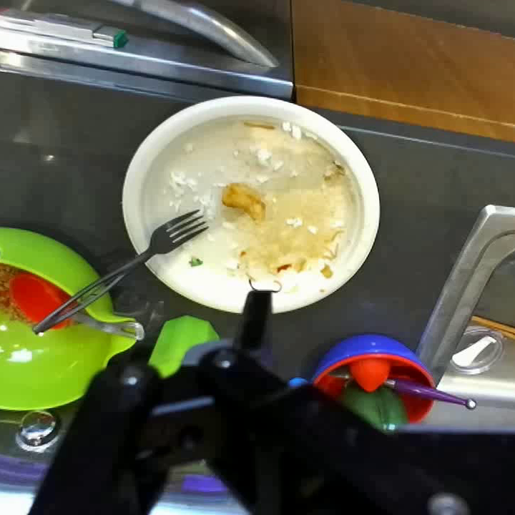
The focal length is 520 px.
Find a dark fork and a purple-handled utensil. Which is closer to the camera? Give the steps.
Dark fork: pixel (129, 267), depth: about 44.3 cm
Purple-handled utensil: pixel (429, 391), depth: about 55.8 cm
Depths: 44.3 < 55.8
Closer to the camera: dark fork
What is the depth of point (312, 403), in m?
0.093
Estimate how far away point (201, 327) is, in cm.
55.0
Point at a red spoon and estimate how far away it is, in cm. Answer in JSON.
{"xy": [36, 297], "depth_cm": 49.6}
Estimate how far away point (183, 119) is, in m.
0.413
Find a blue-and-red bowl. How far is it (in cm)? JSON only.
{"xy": [365, 346], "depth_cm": 55.5}
